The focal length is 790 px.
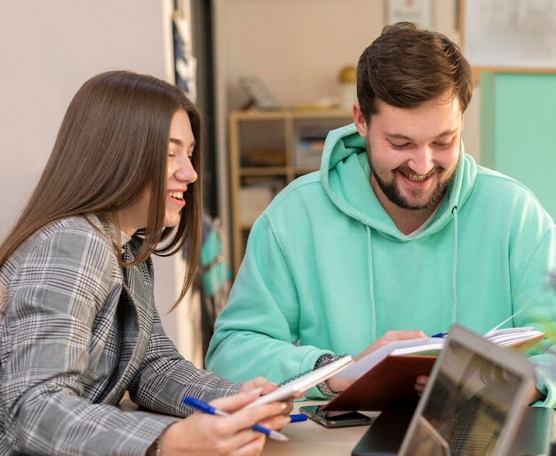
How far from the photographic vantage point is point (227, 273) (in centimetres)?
455

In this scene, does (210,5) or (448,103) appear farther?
(210,5)

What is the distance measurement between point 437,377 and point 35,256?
22.2 inches

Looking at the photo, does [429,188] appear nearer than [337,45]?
Yes

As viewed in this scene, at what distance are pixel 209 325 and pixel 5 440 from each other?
10.9 ft

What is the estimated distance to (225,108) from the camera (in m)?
5.81

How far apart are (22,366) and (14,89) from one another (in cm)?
146

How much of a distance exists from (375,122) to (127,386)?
734 mm

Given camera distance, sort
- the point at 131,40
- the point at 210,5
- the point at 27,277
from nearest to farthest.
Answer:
the point at 27,277 < the point at 131,40 < the point at 210,5

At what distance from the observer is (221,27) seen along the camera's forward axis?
583 cm

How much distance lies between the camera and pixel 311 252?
168 cm

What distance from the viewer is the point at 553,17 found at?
2.34m

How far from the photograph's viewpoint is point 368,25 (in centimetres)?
602

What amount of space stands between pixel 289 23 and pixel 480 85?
3.79 m

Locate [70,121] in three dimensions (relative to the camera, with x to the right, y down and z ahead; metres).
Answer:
(-0.32, -0.17, 1.22)

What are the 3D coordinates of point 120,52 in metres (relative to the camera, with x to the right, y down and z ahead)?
(-0.47, -0.53, 2.36)

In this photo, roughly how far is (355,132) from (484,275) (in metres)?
0.43

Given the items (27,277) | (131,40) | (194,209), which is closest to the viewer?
(27,277)

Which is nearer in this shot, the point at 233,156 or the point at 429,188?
the point at 429,188

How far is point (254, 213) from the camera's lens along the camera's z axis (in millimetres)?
5742

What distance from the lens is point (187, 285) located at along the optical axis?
1.41 m

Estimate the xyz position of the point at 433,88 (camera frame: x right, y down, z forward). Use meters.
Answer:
(0.30, -0.27, 1.54)

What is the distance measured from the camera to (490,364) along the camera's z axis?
0.83 m
